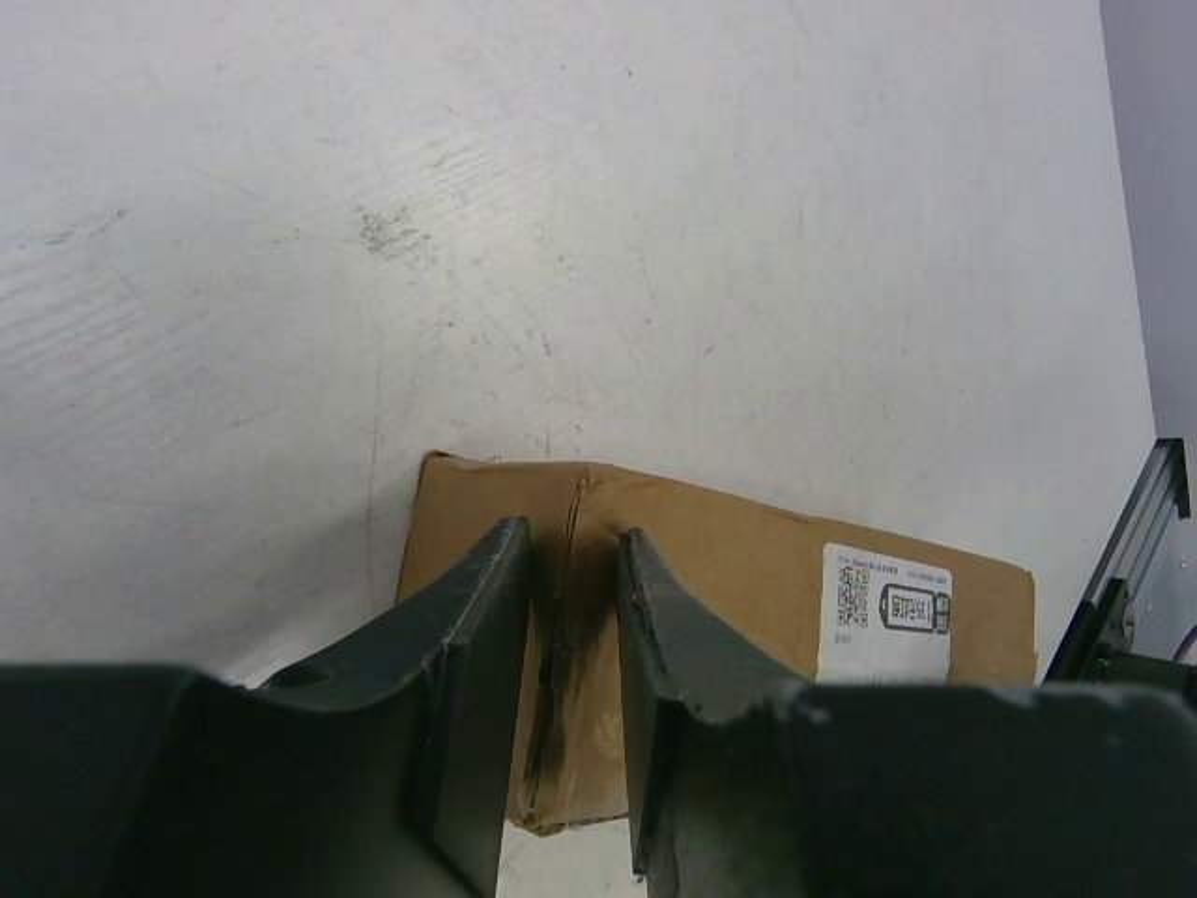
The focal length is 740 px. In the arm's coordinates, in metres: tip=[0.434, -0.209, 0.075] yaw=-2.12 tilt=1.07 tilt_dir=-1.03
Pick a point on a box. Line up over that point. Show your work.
Box: pixel (754, 560)
Going straight down, the gripper lands at: (549, 538)
Offset right in the picture ≈ 0.059 m
Offset up in the picture ≈ -0.008 m
Picture right, in the arm's axes = (cos(yaw), sin(yaw)) = (cos(-2.12), sin(-2.12)) = (-0.522, -0.853)
Picture up, in the arm's axes = (-sin(yaw), cos(yaw)) = (0.853, -0.522)
Move = offset right * picture right + offset up * picture up = 0.059 * (-0.522, -0.853) + (-0.008) * (0.853, -0.522) = (-0.038, -0.046) m
Goal = tip + move = (0.434, -0.209) + (-0.038, -0.046) = (0.396, -0.255) m
Distance to move = sqrt((-0.038)^2 + (-0.046)^2) = 0.060 m
Lined up before the move (within 0.02 m)? 0.060 >= 0.02, so no
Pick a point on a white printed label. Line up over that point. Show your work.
White printed label: pixel (887, 607)
Going straight down, the gripper lands at: (549, 538)
Offset right in the picture ≈ 0.117 m
Offset up in the picture ≈ -0.027 m
Picture right, in the arm's axes = (cos(yaw), sin(yaw)) = (cos(-2.12), sin(-2.12)) = (-0.522, -0.853)
Picture up, in the arm's axes = (-sin(yaw), cos(yaw)) = (0.853, -0.522)
Move = offset right * picture right + offset up * picture up = 0.117 * (-0.522, -0.853) + (-0.027) * (0.853, -0.522) = (-0.084, -0.086) m
Goal = tip + move = (0.434, -0.209) + (-0.084, -0.086) = (0.350, -0.295) m
Distance to move = sqrt((-0.084)^2 + (-0.086)^2) = 0.120 m
Lined up before the move (within 0.02 m)? 0.120 >= 0.02, so no
